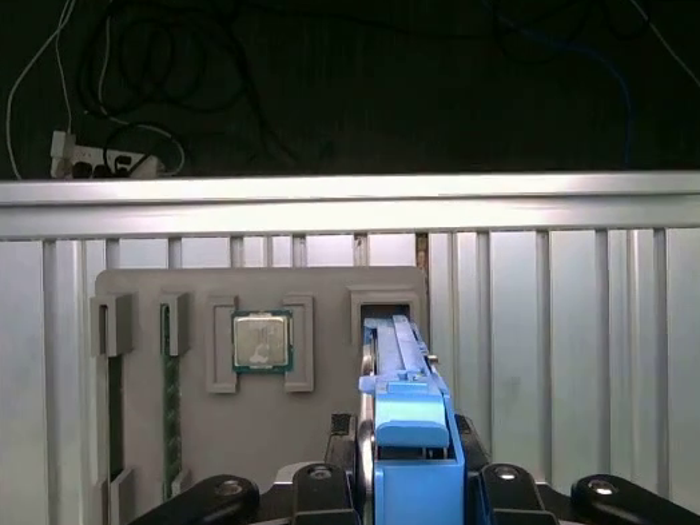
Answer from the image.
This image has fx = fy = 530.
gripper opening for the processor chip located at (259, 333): 36 millimetres
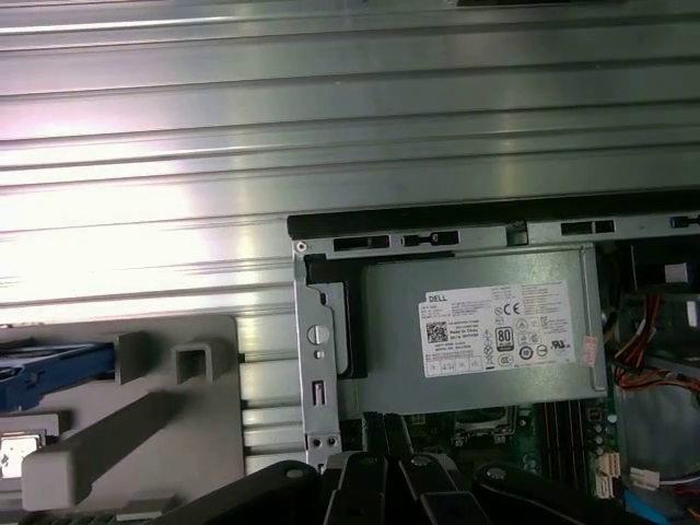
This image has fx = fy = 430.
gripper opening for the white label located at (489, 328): 42 millimetres
